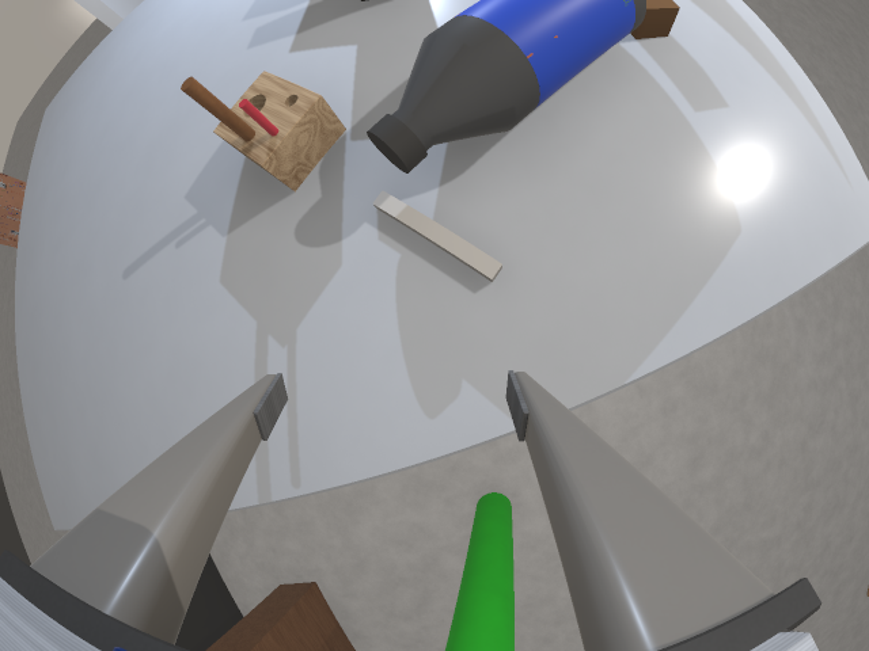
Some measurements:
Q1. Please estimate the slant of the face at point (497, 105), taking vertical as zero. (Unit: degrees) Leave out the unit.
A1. 19

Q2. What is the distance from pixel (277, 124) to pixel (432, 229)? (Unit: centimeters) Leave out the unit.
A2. 11

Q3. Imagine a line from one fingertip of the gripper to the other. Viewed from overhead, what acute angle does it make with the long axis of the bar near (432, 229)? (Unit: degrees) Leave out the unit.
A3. 37

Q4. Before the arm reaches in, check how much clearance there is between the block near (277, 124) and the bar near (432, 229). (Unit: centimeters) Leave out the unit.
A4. 6

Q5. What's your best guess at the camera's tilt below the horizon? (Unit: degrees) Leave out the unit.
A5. 79

